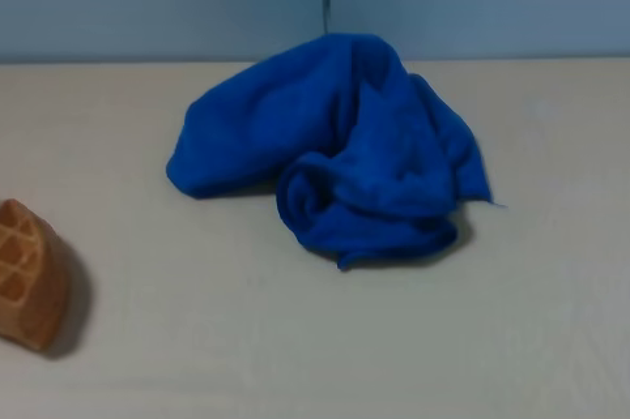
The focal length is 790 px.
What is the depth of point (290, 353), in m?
0.465
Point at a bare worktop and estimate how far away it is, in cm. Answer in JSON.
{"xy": [563, 392], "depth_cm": 44.8}
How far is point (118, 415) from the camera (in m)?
0.438
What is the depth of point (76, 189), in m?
0.554
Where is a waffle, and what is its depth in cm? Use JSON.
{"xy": [18, 274], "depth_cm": 45.8}
